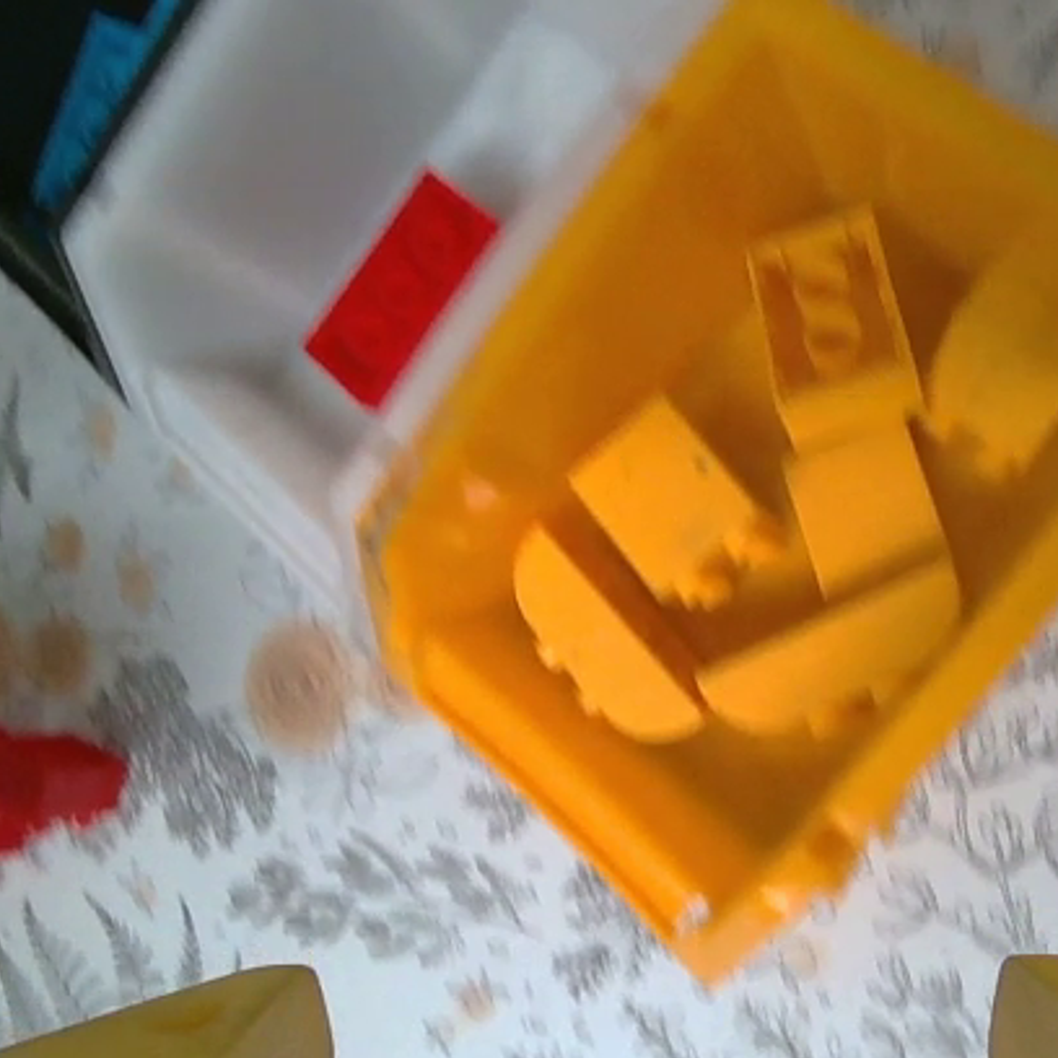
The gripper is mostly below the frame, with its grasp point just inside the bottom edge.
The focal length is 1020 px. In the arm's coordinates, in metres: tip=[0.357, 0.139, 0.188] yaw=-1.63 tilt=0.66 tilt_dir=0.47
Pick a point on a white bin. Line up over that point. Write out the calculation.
White bin: pixel (255, 195)
Spot straight below the gripper: (849, 875)
Offset right in the image ≈ -0.159 m
Offset up in the image ≈ 0.177 m
Image right, in the arm's axes = (cos(yaw), sin(yaw)) = (cos(-1.63), sin(-1.63)) = (-0.059, -0.998)
Image up, in the arm's axes = (-sin(yaw), cos(yaw)) = (0.998, -0.059)
Move = offset right * image right + offset up * image up = -0.159 * (-0.059, -0.998) + 0.177 * (0.998, -0.059) = (0.186, 0.148) m
Goal = tip + move = (0.357, 0.139) + (0.186, 0.148) = (0.543, 0.287) m
Length of the move = sqrt(0.186^2 + 0.148^2) = 0.238 m
Lined up already (within 0.02 m)? 0.238 >= 0.02, so no
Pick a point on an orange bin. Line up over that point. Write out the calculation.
Orange bin: pixel (566, 753)
Spot straight below the gripper: (849, 875)
Offset right in the image ≈ -0.071 m
Offset up in the image ≈ 0.023 m
Image right, in the arm's axes = (cos(yaw), sin(yaw)) = (cos(-1.63), sin(-1.63)) = (-0.059, -0.998)
Image up, in the arm's axes = (-sin(yaw), cos(yaw)) = (0.998, -0.059)
Move = offset right * image right + offset up * image up = -0.071 * (-0.059, -0.998) + 0.023 * (0.998, -0.059) = (0.027, 0.070) m
Goal = tip + move = (0.357, 0.139) + (0.027, 0.070) = (0.384, 0.209) m
Length of the move = sqrt(0.027^2 + 0.070^2) = 0.075 m
Lined up already (within 0.02 m)? 0.075 >= 0.02, so no
